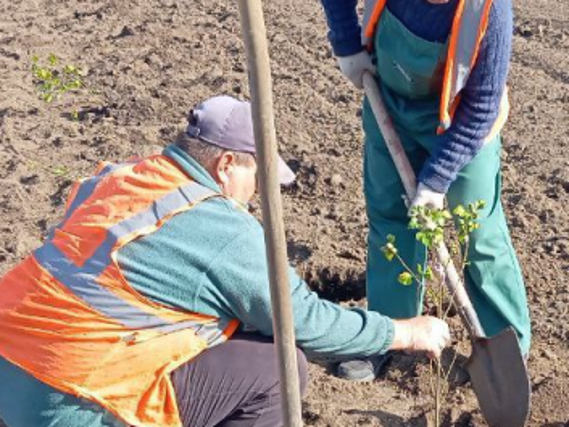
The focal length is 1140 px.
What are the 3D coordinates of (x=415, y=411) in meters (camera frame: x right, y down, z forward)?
(0.49, 0.74, 4.21)

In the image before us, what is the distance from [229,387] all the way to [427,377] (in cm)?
138

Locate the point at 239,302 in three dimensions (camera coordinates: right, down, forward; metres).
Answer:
(-0.12, 0.24, 3.10)

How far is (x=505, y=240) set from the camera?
13.4 feet

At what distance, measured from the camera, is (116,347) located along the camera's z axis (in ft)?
10.1

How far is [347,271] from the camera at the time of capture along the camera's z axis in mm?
5307

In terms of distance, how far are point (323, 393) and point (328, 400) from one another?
6 cm

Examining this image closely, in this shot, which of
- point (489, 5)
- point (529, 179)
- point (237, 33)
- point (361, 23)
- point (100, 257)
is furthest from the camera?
point (237, 33)

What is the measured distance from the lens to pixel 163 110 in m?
7.91

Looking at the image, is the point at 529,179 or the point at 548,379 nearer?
the point at 548,379

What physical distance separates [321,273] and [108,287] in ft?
7.72

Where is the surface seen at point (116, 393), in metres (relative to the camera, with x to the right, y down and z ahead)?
(-0.46, 0.50, 3.12)

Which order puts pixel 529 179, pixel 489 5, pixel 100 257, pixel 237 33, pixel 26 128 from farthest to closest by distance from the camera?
1. pixel 237 33
2. pixel 26 128
3. pixel 529 179
4. pixel 489 5
5. pixel 100 257

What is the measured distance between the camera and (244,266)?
3047 mm

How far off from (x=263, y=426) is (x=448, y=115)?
121cm

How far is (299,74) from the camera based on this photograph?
8.77m

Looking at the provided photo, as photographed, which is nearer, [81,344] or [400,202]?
[81,344]

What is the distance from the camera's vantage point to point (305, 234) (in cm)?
572

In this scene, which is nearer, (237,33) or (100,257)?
(100,257)

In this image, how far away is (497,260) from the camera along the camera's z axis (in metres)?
4.05

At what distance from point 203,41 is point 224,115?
22.8ft

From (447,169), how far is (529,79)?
15.3ft

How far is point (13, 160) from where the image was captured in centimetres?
705
